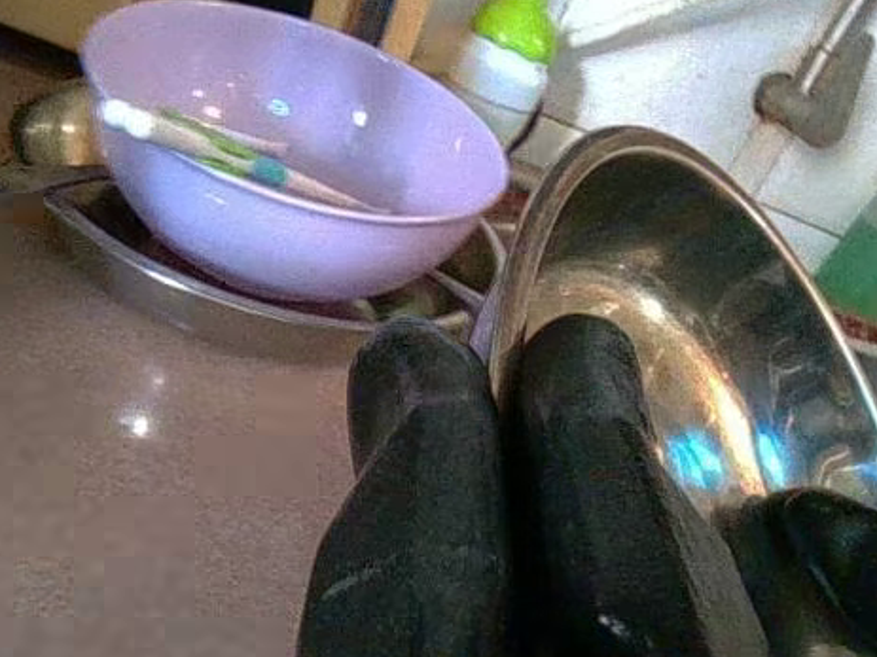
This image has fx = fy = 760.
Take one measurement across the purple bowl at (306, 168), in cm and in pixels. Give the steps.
Actual size: about 12.8 cm
Endpoints: (82, 61), (461, 243)
Size in pixels = sqrt((461 - 82)^2 + (243 - 61)^2) = 420 px
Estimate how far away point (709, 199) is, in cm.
17.7
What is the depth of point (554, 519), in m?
0.067
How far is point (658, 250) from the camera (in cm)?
18.5
